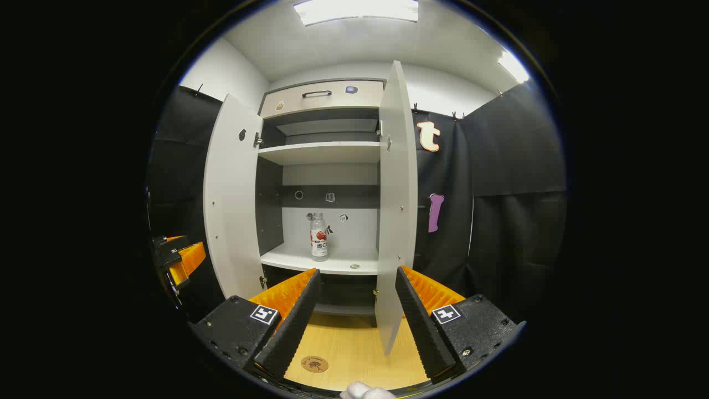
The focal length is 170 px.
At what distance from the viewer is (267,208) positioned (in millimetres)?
676

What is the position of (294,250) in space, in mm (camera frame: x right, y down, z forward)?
(-288, 204, 753)

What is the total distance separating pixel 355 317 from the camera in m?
0.629

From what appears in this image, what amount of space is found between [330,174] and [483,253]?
47.46 inches

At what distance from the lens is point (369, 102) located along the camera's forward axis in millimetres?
482

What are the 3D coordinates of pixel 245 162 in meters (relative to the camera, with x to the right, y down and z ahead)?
(-0.400, -0.209, 0.479)

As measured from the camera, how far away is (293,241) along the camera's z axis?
85.9 centimetres

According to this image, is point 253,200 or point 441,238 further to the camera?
point 441,238

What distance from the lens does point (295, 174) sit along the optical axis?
2.696 feet

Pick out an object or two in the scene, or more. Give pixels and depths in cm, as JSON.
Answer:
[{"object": "bottle", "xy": [318, 236], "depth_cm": 65.0}]

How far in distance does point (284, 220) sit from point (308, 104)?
0.664m

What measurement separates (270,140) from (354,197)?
52.6cm

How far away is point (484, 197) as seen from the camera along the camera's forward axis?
910 millimetres

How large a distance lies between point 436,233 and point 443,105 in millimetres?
1212

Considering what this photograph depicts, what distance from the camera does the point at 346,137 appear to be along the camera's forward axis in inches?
30.60

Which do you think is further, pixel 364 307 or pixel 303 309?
pixel 364 307

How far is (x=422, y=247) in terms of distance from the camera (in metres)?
1.083

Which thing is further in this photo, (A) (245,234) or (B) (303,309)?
(A) (245,234)
